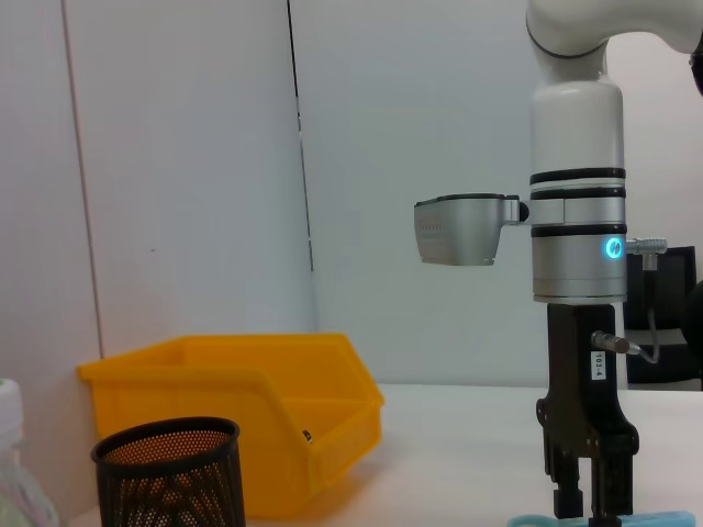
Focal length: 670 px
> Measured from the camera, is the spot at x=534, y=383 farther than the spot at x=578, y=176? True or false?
True
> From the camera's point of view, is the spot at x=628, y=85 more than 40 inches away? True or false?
True
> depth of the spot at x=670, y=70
About 93 inches
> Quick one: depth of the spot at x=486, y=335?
About 34 inches
